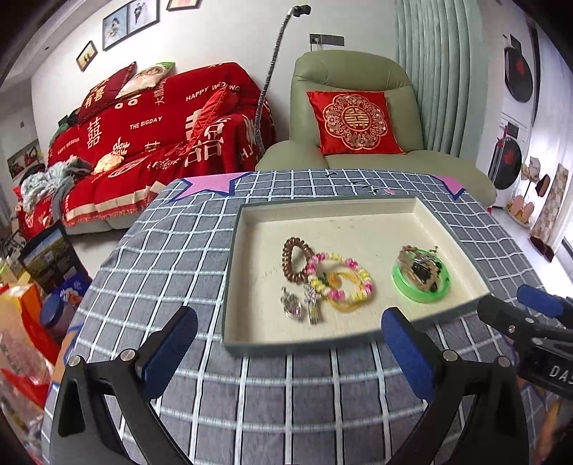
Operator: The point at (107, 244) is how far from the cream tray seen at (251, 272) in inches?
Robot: about 55.8 in
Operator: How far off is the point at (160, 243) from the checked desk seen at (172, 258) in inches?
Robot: about 1.9 in
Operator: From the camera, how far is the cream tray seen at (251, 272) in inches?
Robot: about 9.7 in
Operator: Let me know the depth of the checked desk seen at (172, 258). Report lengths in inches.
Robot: about 10.8 in
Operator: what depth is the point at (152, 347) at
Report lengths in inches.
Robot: about 2.6 in
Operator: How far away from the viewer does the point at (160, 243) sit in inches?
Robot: about 11.7 in
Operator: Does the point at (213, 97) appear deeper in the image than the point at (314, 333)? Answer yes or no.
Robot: yes
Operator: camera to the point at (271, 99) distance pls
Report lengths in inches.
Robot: about 51.0 in
